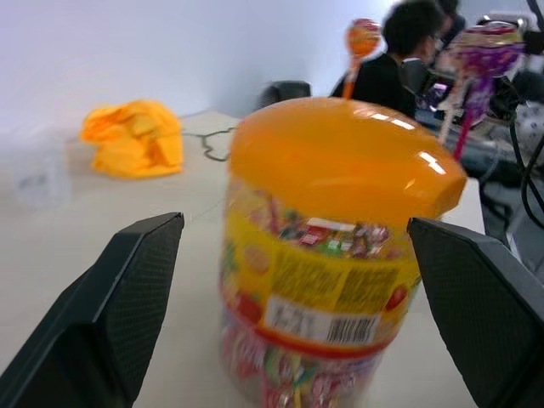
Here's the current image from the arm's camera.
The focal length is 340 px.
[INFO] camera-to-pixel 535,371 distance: 5.7 centimeters
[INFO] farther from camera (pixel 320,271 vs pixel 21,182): Pixel 21,182
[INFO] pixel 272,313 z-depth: 17.4 centimeters
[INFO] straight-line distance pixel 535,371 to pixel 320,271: 9.9 centimeters
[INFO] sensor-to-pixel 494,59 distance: 17.2 centimeters
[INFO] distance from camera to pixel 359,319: 16.6 centimeters
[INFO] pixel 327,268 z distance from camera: 15.2 centimeters
